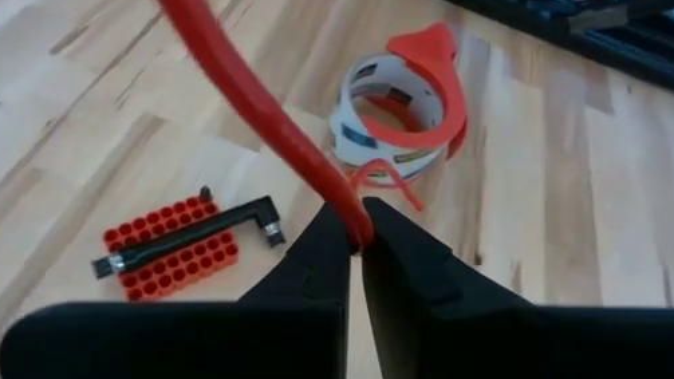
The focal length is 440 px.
* **the tape roll width, estimated:** 9.2 centimeters.
* **depth to the tape roll:** 33.2 centimeters.
